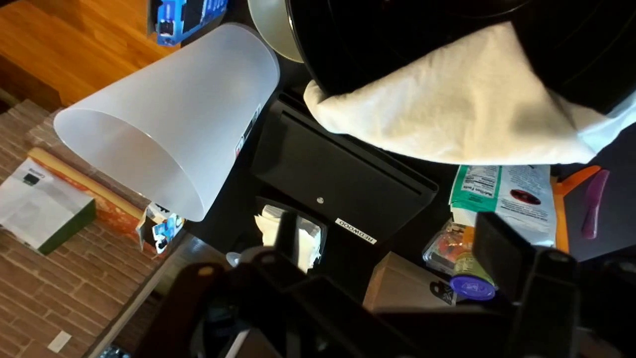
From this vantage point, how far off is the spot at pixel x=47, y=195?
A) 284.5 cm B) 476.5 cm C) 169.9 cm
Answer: A
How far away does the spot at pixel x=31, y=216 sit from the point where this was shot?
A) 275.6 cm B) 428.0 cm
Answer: A
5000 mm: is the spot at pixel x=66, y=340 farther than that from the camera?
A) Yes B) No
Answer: B
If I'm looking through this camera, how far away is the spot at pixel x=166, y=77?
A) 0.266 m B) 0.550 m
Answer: B
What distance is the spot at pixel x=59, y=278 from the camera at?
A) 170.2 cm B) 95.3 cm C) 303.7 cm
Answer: C
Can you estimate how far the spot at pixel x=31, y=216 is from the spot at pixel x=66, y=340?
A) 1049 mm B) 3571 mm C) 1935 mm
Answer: A
